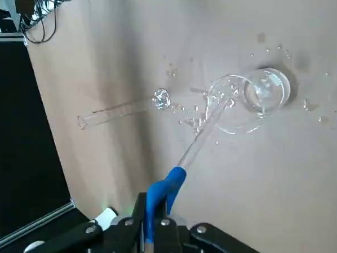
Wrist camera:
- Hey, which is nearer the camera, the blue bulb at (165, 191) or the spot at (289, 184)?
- For the blue bulb at (165, 191) versus the spot at (289, 184), closer to the camera is the blue bulb at (165, 191).
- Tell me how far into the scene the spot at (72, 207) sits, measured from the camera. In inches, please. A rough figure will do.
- The distance from the camera to the spot at (72, 207) is 62 inches.
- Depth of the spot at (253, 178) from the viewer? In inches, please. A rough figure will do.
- The camera sees the spot at (253, 178) at a depth of 19 inches.
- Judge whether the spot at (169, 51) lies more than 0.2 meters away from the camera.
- Yes.
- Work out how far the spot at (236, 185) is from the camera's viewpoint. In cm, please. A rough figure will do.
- From where the picture was taken, the spot at (236, 185) is about 51 centimeters away.
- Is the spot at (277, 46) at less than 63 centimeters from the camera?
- Yes.
